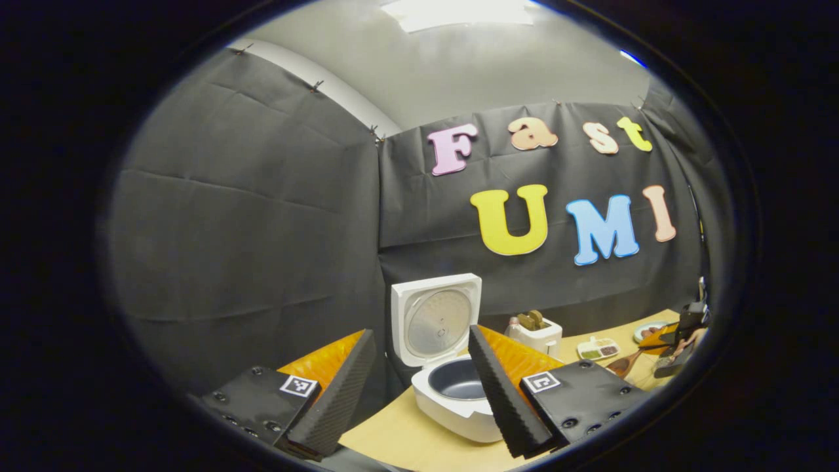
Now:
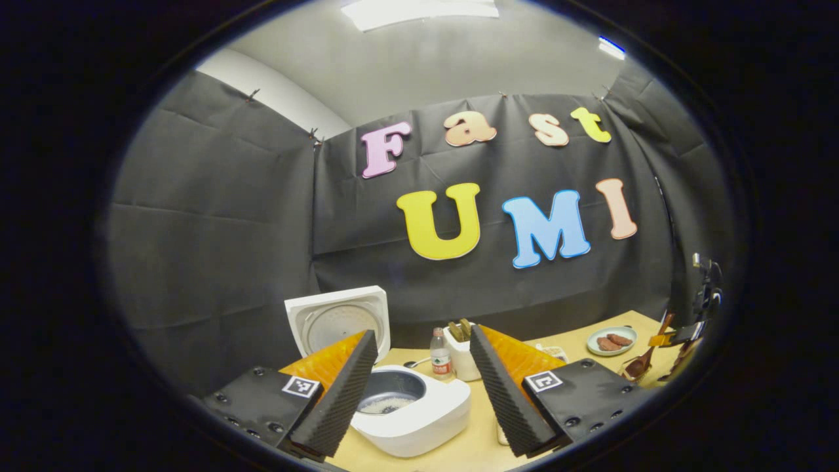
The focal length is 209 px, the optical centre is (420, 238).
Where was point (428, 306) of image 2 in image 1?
[497, 299]
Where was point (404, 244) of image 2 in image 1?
[475, 240]
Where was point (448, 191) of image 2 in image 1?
[519, 191]
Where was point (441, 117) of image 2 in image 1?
[503, 121]
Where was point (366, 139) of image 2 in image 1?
[432, 138]
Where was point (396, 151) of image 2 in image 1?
[465, 151]
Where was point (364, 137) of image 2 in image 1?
[431, 136]
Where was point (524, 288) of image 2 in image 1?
[583, 284]
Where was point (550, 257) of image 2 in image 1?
[606, 256]
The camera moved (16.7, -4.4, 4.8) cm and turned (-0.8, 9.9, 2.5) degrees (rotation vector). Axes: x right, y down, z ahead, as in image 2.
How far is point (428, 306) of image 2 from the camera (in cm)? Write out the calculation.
Match in image 1: (497, 299)
Lens distortion: too large to triangulate
Estimated depth ≈ 86.2 cm
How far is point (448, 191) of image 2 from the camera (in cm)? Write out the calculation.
Match in image 1: (519, 191)
Lens distortion: too large to triangulate
Estimated depth ≈ 87.3 cm
